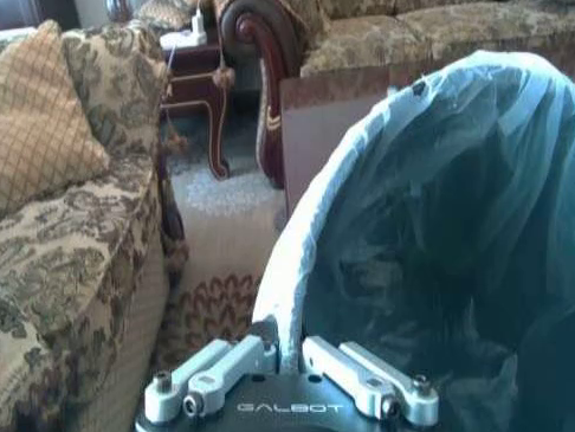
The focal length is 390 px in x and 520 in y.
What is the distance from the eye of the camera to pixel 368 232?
243 millimetres

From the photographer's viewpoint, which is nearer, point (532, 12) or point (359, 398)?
point (359, 398)

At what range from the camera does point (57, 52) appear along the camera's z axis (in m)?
1.01

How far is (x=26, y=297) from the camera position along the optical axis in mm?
646

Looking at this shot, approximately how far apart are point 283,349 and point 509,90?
15.9 cm

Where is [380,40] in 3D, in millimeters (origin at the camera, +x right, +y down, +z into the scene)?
(377, -542, 1591)

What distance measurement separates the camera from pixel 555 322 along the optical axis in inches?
9.82

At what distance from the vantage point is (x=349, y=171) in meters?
0.19

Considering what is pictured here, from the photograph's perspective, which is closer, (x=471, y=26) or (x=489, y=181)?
(x=489, y=181)

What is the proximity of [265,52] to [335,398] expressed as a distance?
150.8cm

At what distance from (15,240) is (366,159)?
0.82 metres

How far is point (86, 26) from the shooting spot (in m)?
2.32

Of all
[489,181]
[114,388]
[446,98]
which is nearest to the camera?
[446,98]

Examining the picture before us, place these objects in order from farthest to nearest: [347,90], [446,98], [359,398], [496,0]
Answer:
[496,0] > [347,90] > [446,98] > [359,398]

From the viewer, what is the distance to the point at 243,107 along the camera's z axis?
1826mm

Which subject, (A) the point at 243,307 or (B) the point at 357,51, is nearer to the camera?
(A) the point at 243,307

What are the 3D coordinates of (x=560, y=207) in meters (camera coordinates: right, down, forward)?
(0.153, -0.004, 0.227)

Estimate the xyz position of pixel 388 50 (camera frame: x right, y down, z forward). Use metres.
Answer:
(0.399, -0.499, 1.551)

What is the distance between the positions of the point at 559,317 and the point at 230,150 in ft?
6.10

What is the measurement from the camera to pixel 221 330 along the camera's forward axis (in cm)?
118.1

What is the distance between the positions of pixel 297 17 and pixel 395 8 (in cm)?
70.6

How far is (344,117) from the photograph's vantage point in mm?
910

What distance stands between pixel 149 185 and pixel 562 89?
0.89 metres
